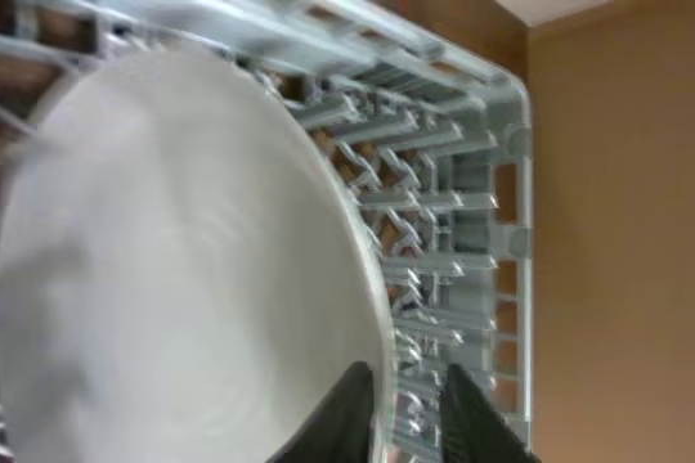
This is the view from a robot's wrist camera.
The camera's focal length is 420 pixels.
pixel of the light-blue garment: not in the image
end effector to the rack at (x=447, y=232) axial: 32cm
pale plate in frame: true
